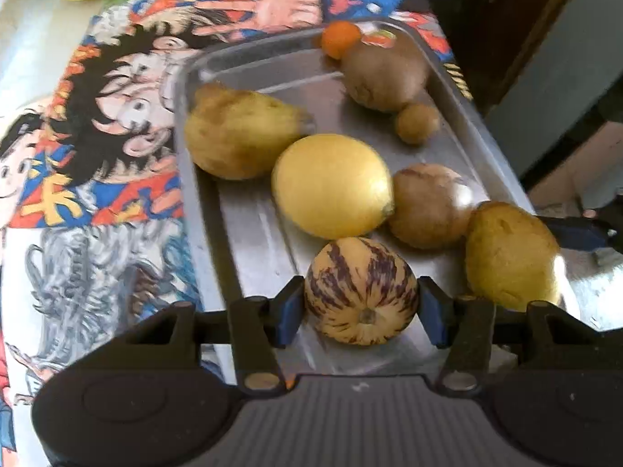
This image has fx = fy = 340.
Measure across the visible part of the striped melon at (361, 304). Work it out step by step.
Real size ≈ 4.4 cm
Endpoints: (361, 237), (361, 345)
Apparent size = 345 - 237 = 108 px
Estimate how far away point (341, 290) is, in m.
0.123
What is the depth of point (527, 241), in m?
0.147
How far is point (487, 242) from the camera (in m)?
0.152
